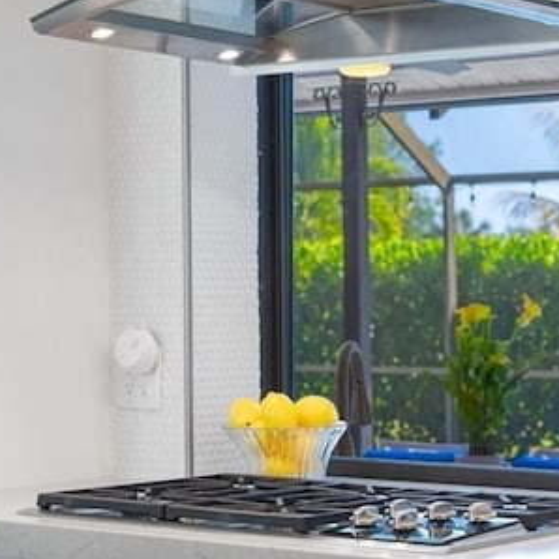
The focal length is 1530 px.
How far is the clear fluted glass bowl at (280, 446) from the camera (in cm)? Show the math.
Edges: (229, 435), (347, 428)
True size ≈ 22.0 cm
Apparent size = √((347 − 229)² + (435 − 428)²) = 118 px
Depth = focal length × true size / apparent size = 1530 × 22.0 / 118 = 285.3 cm
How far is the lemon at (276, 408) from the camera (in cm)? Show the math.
Edges: (259, 410), (296, 411)
True size ≈ 7.0 cm
Apparent size = √((296 − 259)² + (411 − 410)²) = 37 px
Depth = focal length × true size / apparent size = 1530 × 7.0 / 37 = 289.5 cm
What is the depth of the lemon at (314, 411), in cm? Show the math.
Edges: (295, 411), (338, 411)
True size ≈ 8.0 cm
Apparent size = 338 − 295 = 43 px
Depth = focal length × true size / apparent size = 1530 × 8.0 / 43 = 284.7 cm
